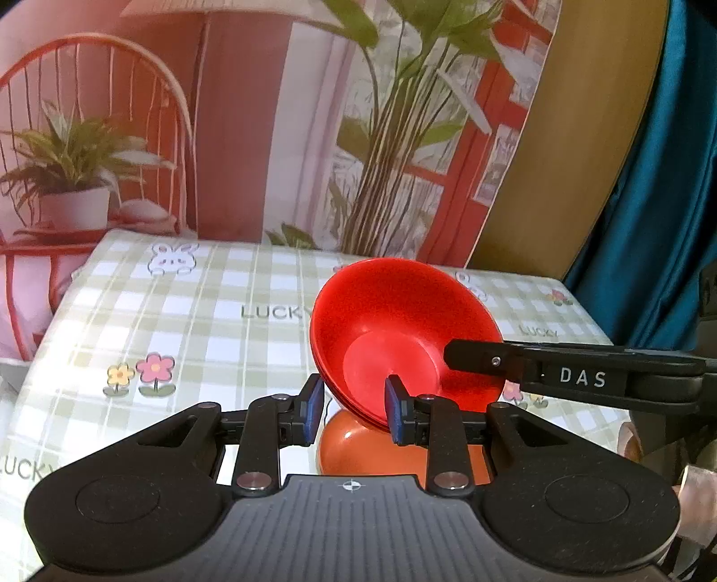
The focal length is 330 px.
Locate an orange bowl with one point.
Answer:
(372, 448)

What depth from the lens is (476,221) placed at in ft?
1.88

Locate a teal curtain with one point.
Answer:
[663, 179]

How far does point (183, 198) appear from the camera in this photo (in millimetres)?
458

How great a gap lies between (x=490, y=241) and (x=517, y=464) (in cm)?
63.0

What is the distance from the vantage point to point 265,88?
0.36 meters

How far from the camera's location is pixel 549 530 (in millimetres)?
40

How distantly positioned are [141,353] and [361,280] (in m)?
0.25

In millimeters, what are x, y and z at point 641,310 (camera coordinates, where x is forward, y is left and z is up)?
(553, -651, -17)

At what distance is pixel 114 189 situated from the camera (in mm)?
400

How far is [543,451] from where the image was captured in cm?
6.4

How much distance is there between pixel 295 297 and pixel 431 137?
12.31 inches

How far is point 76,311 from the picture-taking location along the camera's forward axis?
0.31 meters

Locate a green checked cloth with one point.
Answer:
(179, 323)

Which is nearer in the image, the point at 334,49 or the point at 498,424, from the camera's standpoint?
the point at 498,424

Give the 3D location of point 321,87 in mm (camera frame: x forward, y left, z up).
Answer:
(376, 42, 286)

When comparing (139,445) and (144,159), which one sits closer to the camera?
(139,445)

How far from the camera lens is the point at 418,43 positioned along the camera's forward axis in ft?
1.14

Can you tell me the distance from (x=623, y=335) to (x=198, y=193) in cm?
91.3
